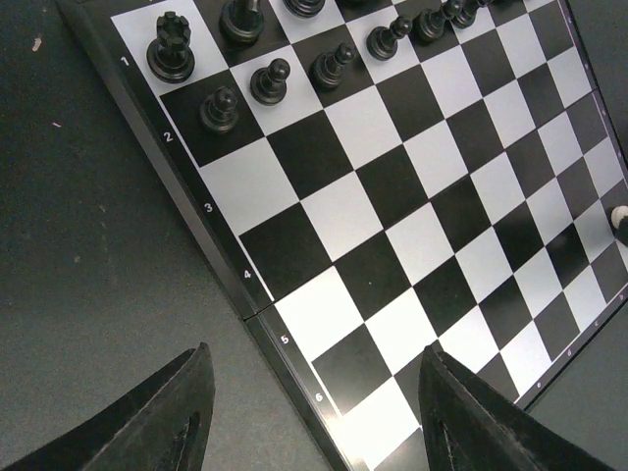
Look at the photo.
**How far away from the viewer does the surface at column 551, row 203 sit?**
234 mm.

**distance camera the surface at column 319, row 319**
173 mm.

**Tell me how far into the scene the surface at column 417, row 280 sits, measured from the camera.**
194 mm.

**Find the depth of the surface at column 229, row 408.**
170 mm.

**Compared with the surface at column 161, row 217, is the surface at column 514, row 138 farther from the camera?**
Yes.

